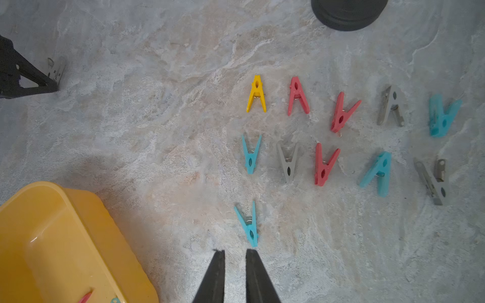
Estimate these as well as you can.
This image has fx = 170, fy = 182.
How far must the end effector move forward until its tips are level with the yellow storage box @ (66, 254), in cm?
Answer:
11.1 centimetres
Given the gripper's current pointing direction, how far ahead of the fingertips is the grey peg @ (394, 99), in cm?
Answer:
18.8 centimetres
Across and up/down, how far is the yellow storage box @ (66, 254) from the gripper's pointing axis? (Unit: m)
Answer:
left: 0.264 metres, then down: 0.151 metres
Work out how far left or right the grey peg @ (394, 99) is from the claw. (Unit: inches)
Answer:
right: 8.7 inches
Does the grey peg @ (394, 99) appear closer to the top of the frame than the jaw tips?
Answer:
yes
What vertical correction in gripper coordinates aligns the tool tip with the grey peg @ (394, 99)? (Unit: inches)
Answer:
up: 2.1 inches
